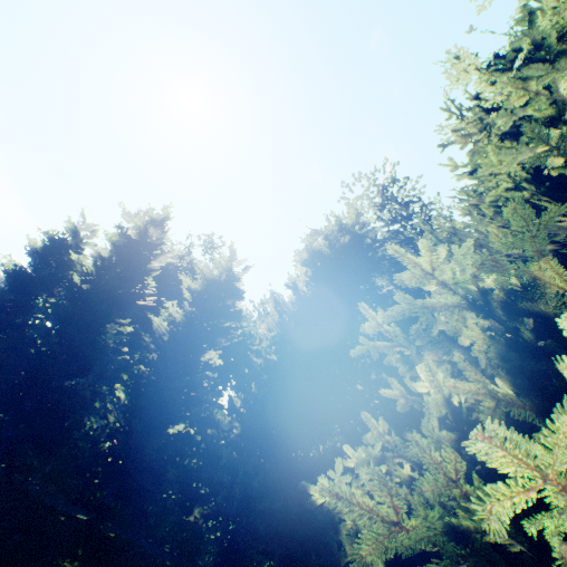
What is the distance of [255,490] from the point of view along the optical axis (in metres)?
11.0

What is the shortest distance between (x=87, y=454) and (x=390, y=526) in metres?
12.0

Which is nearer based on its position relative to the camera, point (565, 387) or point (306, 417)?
point (565, 387)

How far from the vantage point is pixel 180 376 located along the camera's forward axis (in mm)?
15379

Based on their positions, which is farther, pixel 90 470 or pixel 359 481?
pixel 90 470

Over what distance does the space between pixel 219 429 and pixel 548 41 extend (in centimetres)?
1431

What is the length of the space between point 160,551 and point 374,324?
12273mm

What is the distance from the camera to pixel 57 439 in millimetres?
14813

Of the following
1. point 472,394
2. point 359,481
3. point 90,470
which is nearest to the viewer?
point 472,394

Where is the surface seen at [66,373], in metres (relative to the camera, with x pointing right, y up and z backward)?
(-9.72, -4.00, -16.31)

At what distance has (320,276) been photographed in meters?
16.0

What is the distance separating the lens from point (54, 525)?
37.4ft

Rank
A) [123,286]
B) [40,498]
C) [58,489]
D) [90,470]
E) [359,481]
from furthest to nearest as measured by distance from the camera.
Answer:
[123,286]
[40,498]
[90,470]
[58,489]
[359,481]

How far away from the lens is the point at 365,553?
3.49 m

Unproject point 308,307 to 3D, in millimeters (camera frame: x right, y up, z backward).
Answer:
(1042, -966, -14692)

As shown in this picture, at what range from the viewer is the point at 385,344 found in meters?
8.17

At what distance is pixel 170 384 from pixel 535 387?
12868 millimetres

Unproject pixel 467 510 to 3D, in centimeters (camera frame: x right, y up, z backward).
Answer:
(191, -235, -378)

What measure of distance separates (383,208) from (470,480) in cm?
2315

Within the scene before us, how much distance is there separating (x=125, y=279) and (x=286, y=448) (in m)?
11.3

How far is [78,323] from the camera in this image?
1585cm

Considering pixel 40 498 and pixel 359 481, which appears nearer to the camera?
pixel 359 481

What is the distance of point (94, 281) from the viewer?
16862mm
